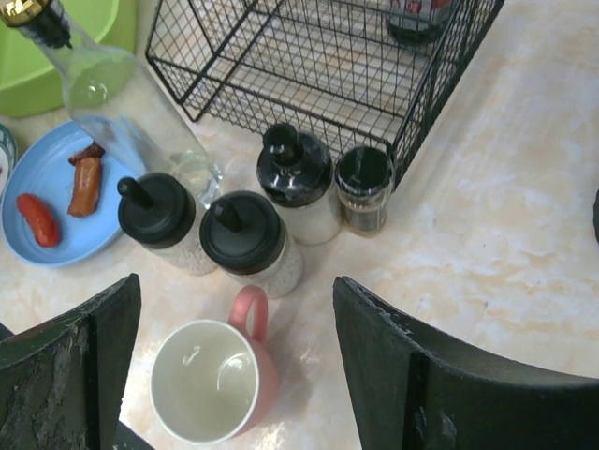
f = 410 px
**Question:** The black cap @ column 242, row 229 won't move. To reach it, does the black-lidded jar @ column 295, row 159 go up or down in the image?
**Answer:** Down.

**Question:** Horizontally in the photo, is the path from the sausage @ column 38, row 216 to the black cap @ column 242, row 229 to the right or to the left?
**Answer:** Right.

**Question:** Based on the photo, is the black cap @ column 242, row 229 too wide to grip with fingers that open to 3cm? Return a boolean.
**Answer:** True

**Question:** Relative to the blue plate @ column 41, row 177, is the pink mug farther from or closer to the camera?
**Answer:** Closer.

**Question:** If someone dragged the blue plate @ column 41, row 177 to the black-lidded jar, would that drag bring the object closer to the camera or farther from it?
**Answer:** Closer.

